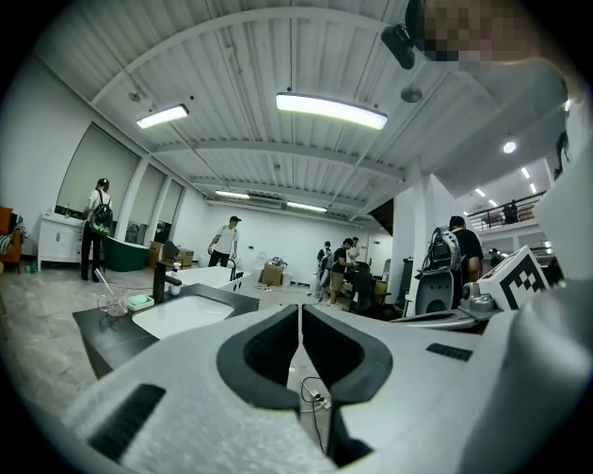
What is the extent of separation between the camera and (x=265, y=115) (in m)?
1.588

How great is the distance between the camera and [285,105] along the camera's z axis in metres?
1.142

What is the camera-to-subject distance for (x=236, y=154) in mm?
2579

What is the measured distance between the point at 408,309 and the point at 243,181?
4605mm

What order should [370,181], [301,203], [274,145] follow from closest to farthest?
1. [274,145]
2. [370,181]
3. [301,203]

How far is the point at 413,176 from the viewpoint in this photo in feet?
5.921

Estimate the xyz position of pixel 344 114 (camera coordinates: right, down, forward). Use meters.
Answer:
(0.488, -1.250, 1.134)

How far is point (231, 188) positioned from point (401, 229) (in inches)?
176.69

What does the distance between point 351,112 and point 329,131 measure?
2.255 feet

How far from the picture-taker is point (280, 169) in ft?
9.752

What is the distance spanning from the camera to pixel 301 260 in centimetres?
464.5

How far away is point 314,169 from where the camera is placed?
2.766 meters

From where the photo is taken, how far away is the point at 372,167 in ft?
6.788

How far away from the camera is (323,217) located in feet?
14.924

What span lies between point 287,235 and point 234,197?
2.202 meters

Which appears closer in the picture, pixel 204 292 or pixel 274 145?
pixel 204 292

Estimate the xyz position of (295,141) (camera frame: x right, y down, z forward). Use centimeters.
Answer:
(-2.6, -154.9, 205.0)

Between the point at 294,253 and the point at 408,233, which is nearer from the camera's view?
the point at 408,233

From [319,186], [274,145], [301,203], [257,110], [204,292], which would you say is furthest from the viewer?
[301,203]

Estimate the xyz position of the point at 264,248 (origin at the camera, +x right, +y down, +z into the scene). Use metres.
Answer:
(-1.094, 0.398, 4.720)

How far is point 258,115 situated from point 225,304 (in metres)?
2.262

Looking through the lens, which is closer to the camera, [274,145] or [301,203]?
[274,145]

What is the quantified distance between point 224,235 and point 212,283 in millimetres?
1523
